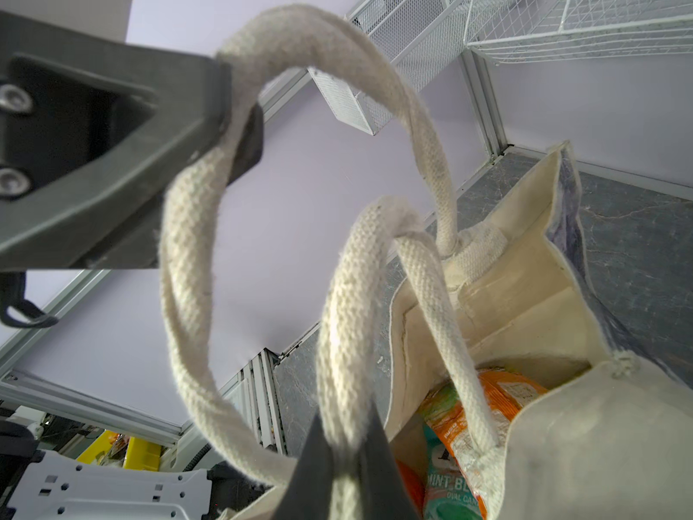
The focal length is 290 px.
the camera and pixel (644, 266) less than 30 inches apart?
Yes

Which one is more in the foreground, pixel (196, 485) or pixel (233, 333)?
Pixel (196, 485)

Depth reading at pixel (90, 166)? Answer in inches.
~2.7 inches

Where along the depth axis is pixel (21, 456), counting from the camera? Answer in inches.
~11.4 inches

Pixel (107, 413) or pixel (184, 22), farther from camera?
Pixel (107, 413)

